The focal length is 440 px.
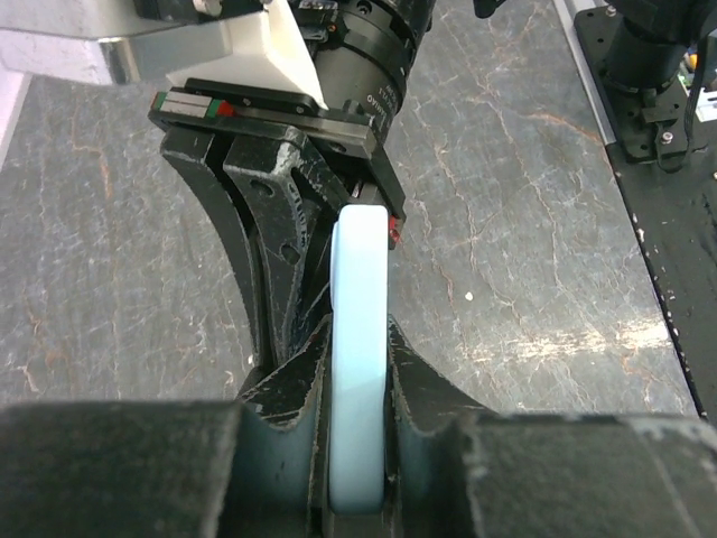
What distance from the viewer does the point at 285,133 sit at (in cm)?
12.9

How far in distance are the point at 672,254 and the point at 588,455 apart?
414 mm

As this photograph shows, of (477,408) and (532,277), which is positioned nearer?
(477,408)

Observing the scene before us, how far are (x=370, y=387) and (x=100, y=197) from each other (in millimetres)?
528

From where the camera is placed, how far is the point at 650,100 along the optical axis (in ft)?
1.351

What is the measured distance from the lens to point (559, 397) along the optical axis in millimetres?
342

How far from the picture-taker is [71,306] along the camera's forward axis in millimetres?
455

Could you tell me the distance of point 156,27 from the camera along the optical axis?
8.9cm

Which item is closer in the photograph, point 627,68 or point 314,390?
point 314,390

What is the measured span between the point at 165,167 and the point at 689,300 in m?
0.538

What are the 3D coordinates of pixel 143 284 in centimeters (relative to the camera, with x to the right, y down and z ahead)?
(-22.8, 1.4, 45.0)

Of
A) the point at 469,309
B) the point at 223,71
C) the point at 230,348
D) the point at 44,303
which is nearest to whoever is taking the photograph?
the point at 223,71

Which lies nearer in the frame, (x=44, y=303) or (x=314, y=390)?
(x=314, y=390)

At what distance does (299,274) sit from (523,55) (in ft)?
1.446

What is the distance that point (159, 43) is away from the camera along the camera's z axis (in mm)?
91

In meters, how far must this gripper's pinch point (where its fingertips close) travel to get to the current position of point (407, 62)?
0.112

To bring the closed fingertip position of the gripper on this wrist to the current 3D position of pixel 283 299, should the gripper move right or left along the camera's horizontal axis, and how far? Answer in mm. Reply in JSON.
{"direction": "left", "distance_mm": 31}

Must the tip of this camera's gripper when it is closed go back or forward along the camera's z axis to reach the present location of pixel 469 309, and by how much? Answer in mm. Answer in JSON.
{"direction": "forward", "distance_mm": 232}

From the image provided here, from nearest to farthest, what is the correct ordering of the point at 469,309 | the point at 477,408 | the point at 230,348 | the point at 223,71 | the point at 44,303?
the point at 477,408, the point at 223,71, the point at 469,309, the point at 230,348, the point at 44,303

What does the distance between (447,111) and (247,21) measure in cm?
39.5

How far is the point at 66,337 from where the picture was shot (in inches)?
17.39

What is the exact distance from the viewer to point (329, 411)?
93 mm

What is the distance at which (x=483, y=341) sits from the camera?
0.369 metres

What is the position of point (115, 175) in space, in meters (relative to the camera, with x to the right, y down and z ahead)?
(-0.296, -0.113, 0.517)

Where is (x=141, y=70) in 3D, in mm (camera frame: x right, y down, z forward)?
(-47, -42, 92)

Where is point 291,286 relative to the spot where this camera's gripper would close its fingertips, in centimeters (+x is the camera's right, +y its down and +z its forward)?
(-2.7, -1.2, 2.2)

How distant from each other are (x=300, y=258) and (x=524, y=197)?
0.314 m
